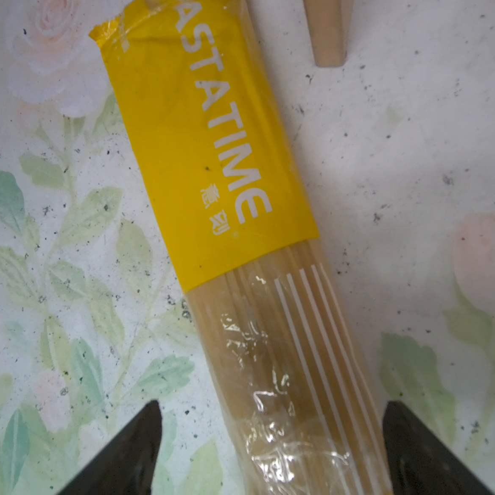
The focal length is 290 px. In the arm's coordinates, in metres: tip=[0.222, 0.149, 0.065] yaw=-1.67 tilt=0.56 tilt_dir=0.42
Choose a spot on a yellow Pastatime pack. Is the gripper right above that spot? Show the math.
Yellow Pastatime pack: at (177, 46)
Going straight down, the gripper lands at: (286, 388)
Offset right in the image ~ -0.056 m
Offset up in the image ~ 0.148 m
Image right, in the arm's axes = (cos(yaw), sin(yaw)) = (cos(-1.67), sin(-1.67)) = (-0.099, -0.995)
Image up, in the arm's axes = (-sin(yaw), cos(yaw)) = (0.995, -0.099)
Move = offset right * image right + offset up * image up = -0.056 * (-0.099, -0.995) + 0.148 * (0.995, -0.099) = (0.153, 0.041) m
New position = tip + move = (0.222, 0.149) + (0.153, 0.041) = (0.375, 0.190) m
Distance to move = sqrt(0.153**2 + 0.041**2) = 0.158 m
Lined up (within 0.02 m)? 0.158 >= 0.02, so no
